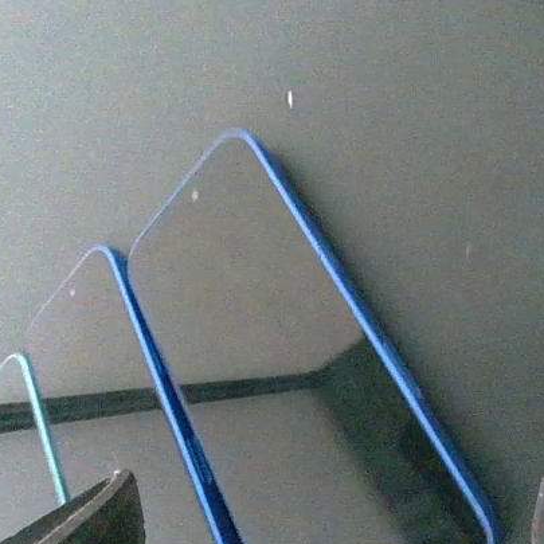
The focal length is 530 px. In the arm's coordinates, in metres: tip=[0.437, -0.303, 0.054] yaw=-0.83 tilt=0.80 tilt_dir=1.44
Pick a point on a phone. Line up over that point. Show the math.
Phone: at (364, 517)
Spot straight below the gripper: (433, 480)
Error right in the image ≈ -0.021 m
Error up in the image ≈ -0.012 m
Image right, in the arm's axes = (cos(yaw), sin(yaw)) = (cos(-0.83), sin(-0.83)) = (0.675, -0.738)
Image up, in the arm's axes = (-sin(yaw), cos(yaw)) = (0.738, 0.675)
Move = error right × image right + error up × image up = -0.021 × (0.675, -0.738) + (-0.012) × (0.738, 0.675) = (-0.023, 0.007) m
New position = tip + move = (0.437, -0.303) + (-0.023, 0.007) = (0.414, -0.296) m
Length of the move = √((-0.023)² + 0.007²) = 0.024 m
Already lined up (within 0.02 m)? 0.024 ≥ 0.02, so no
